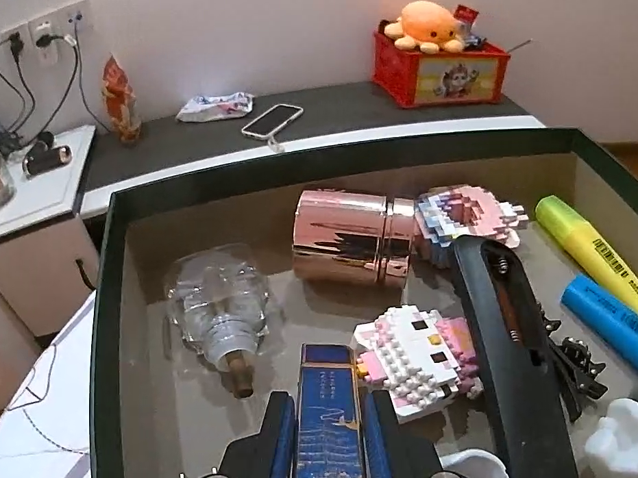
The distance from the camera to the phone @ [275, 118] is 96 cm.
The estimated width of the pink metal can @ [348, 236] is 5 cm.
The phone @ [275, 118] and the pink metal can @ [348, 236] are 89 cm apart.
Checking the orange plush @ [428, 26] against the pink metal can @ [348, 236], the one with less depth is the pink metal can.
